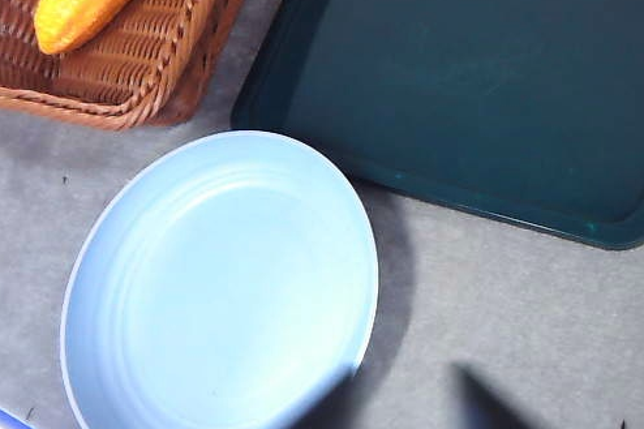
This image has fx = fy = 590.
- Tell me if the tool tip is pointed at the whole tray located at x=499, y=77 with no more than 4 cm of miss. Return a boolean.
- False
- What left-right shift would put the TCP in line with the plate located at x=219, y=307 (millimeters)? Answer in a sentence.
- The lateral move that lines the hand up with the plate located at x=219, y=307 is 109 mm to the left.
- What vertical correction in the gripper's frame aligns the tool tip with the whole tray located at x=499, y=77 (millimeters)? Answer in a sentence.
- The up/down offset of the whole tray located at x=499, y=77 from the tool axis, in the gripper's own frame, is 38 mm up.
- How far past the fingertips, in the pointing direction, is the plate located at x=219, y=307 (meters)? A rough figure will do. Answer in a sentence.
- Only counting the approach direction, the plate located at x=219, y=307 is forward of the fingertip plane by 0.20 m.
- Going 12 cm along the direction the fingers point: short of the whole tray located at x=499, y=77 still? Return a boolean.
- True
